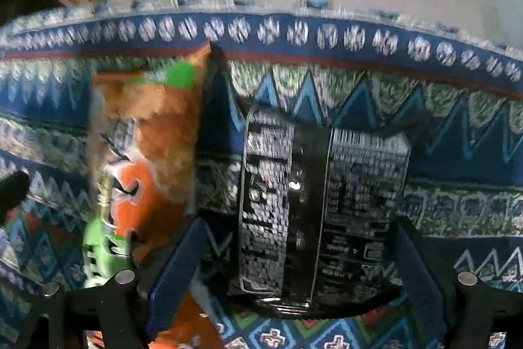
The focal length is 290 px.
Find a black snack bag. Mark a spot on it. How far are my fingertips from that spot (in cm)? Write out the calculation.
Where the fingertips would meet: at (299, 225), depth ≈ 12.9 cm
Black snack bag: at (319, 198), depth ≈ 10.5 cm
Forward = object depth - fingertip depth = 10.5 - 12.9 = -2.4 cm
Right of the fingertips ≈ 0.7 cm
Down from the fingertips ≈ -1.7 cm
Total distance = √(forward² + right² + down²) = √((-2.4)² + 0.7² + (-1.7)²) = 3.0 cm
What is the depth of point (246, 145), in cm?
11.3
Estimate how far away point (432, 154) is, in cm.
13.0
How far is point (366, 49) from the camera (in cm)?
12.5
